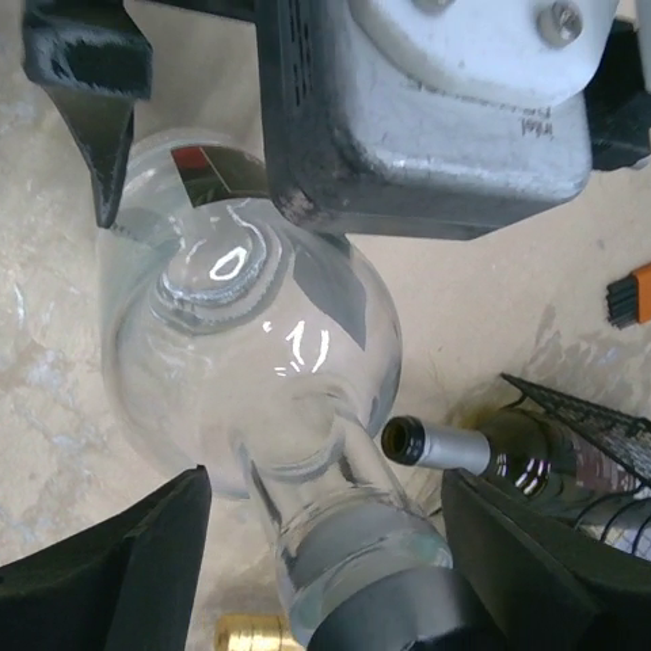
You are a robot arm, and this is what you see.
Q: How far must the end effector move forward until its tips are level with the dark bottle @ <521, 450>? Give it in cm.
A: About 14.5 cm
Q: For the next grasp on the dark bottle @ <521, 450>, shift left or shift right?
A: Right
